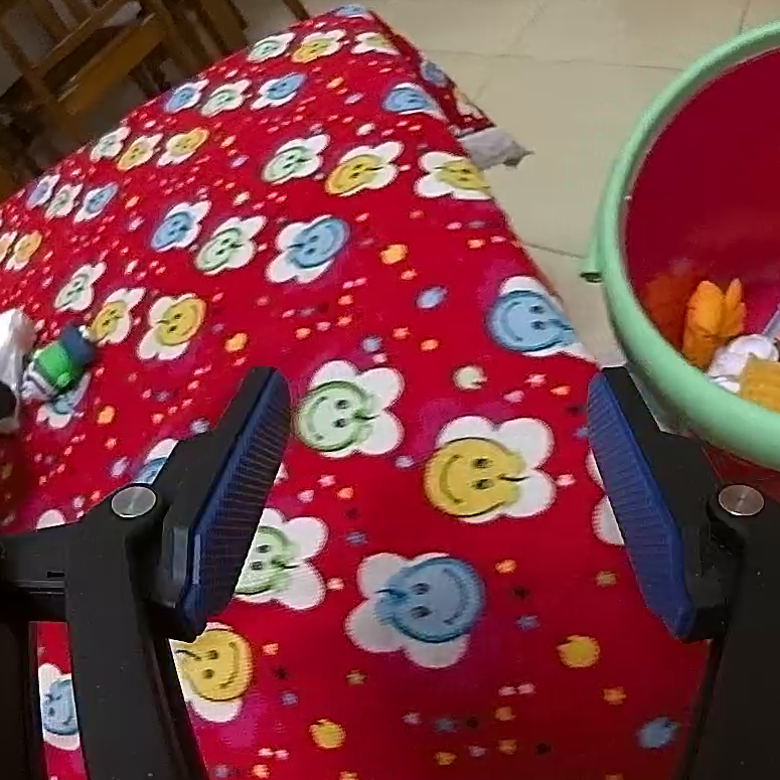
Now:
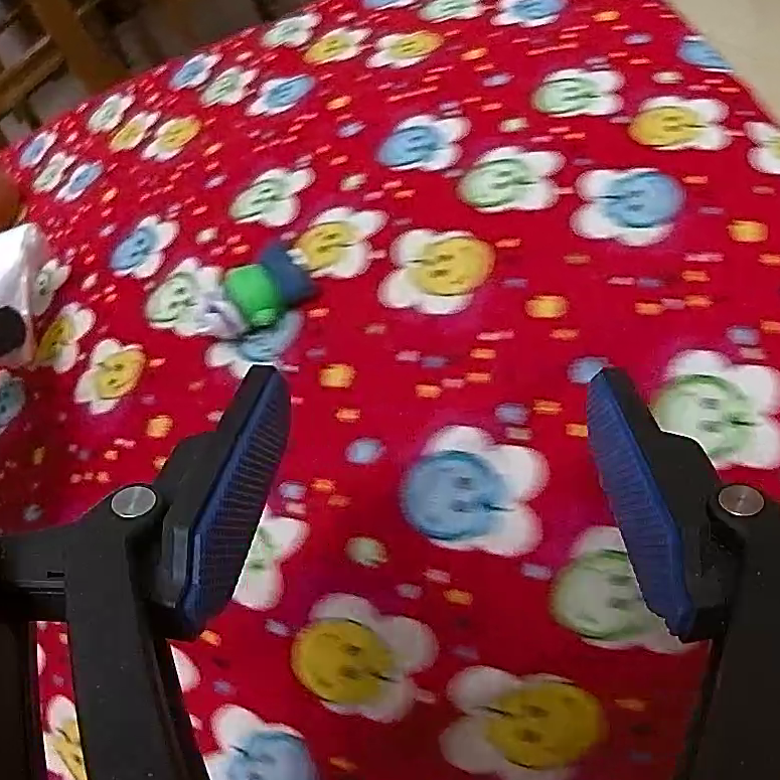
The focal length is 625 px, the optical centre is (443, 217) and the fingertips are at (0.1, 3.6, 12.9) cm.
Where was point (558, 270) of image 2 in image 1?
[248, 312]
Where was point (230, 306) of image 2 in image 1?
[39, 375]
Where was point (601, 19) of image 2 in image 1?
[330, 86]
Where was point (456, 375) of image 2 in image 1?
[175, 404]
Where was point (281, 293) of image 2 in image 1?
[73, 360]
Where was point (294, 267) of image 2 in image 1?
[82, 340]
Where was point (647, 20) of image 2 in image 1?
[366, 78]
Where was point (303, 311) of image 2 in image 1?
[91, 372]
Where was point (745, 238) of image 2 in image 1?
[391, 260]
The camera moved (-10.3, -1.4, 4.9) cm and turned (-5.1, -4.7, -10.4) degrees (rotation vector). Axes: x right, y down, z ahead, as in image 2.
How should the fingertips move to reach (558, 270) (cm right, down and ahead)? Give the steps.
In image 1: (248, 312)
Lens distortion: small
Corrected for the turn = (248, 312) rotated by (5.1, 4.7, 10.4) degrees = (295, 223)
Shift in x = 295 − 558 = -263 px
Pixels from centre = 295 − 443 = -148 px
Depth = (focal length × move right − pixels from centre × move ahead) ÷ shift = (625 × (-10.3) − (-148) × 4.9) ÷ (-263) = (-6437.5 − (-725.2)) ÷ (-263) = -5712.3 ÷ (-263) = 21.7 cm
Right of the camera = (x − centre x) × depth ÷ focal length = (558 − 443) × 21.7 ÷ 625 = 4.0 cm
Down from the camera = (y − centre y) × depth ÷ focal length = (270 − 217) × 21.7 ÷ 625 = 1.8 cm
From the fingertips = (right, down, depth) − fingertips = (4.0, 1.8, 21.7) − (0.1, 3.6, 12.9) = (3.9, -1.8, 8.8) cm
Would closing now pinch that exact spot? no
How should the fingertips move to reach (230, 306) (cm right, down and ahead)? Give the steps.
In image 1: (39, 375)
Lens distortion: too large to triangulate
Depth by eye ≈ 21.8 cm
Right of the camera ≈ -7.8 cm
Down from the camera ≈ 3.2 cm
From the fingertips = (right, down, depth) − fingertips = (-7.8, 3.2, 21.8) − (0.1, 3.6, 12.9) = (-7.9, -0.4, 8.9) cm
Would closing now pinch that exact spot? no
